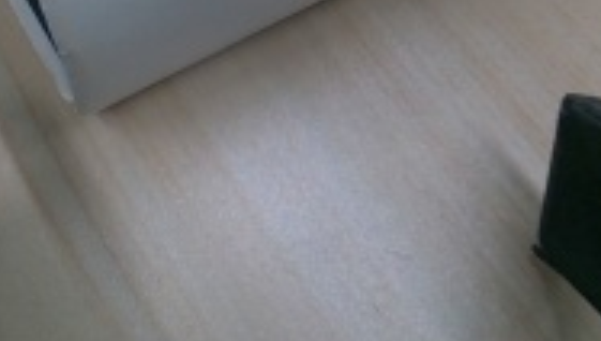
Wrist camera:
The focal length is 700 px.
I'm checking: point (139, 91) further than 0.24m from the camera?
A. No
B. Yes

A. No

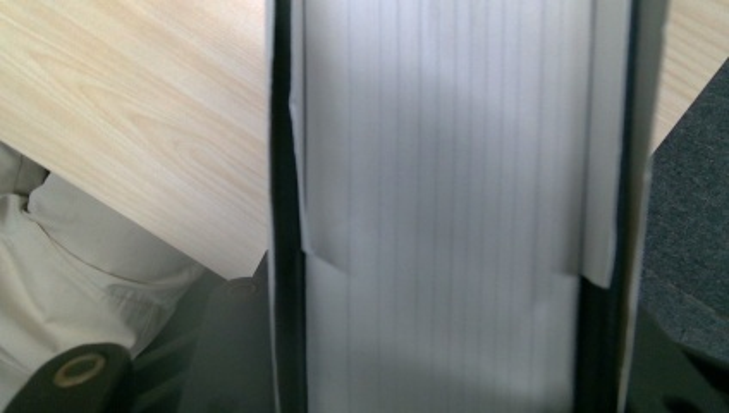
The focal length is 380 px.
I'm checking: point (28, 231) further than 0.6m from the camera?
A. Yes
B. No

B. No

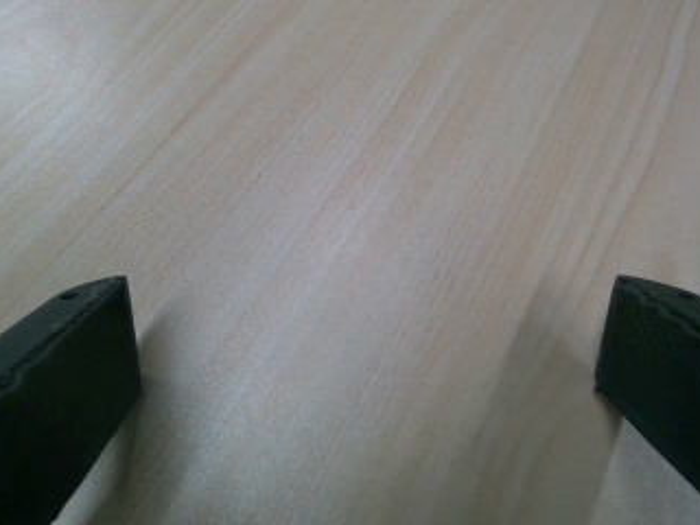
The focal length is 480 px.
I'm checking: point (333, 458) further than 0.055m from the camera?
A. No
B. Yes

B. Yes

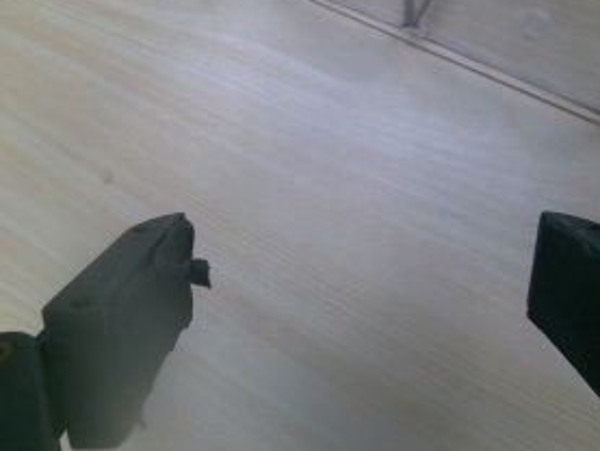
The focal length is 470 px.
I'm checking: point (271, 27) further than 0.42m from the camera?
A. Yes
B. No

B. No

